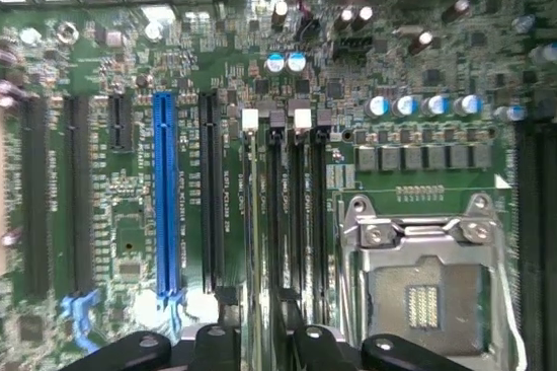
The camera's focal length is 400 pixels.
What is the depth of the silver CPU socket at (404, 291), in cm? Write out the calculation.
Actual size ≈ 7.7 cm
Endpoints: (339, 293), (509, 290)
Size in the image = √((509 − 339)² + (293 − 290)²) = 170 px
Distance from the camera = focal length × actual size ÷ size in the image = 400 × 7.7 ÷ 170 = 18.1 cm
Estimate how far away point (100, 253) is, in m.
0.186
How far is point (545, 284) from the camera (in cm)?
18.0
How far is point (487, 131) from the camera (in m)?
0.183
